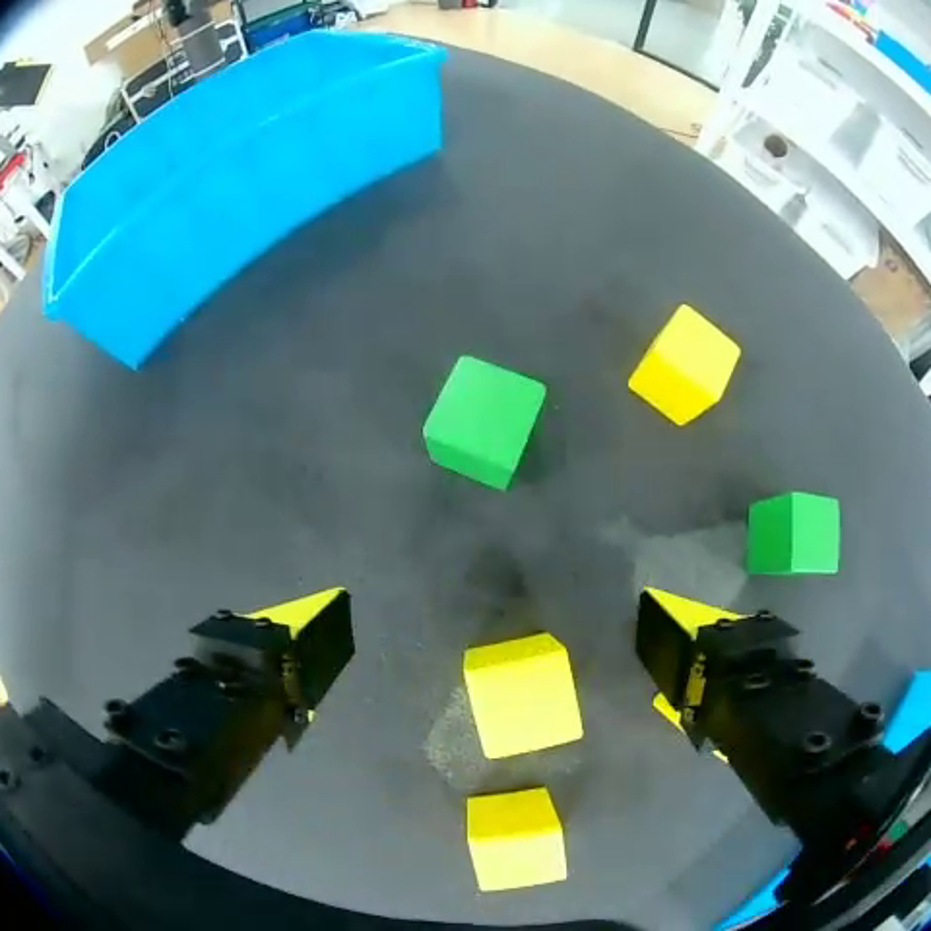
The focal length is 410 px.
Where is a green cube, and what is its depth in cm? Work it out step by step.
Position in the image: (487, 419)
Opposite edges: (435, 401), (528, 440)
Apparent span = √((528 − 435)² + (440 − 401)²) = 101 px
True span ≈ 2.9 cm
Depth = focal length × true span / apparent span = 410 × 2.9 / 101 = 11.8 cm
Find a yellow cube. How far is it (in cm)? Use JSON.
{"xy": [520, 691], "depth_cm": 9.5}
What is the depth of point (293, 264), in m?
0.162
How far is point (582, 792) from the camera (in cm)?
11.0
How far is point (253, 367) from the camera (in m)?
0.147
